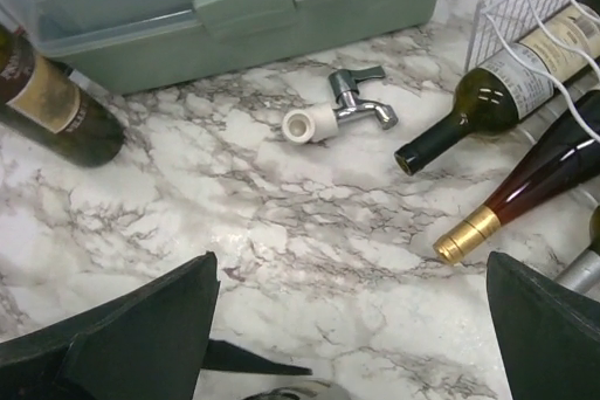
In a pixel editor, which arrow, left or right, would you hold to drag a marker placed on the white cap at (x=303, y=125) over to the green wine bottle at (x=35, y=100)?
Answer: Left.
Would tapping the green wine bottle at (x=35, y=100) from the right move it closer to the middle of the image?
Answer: No.
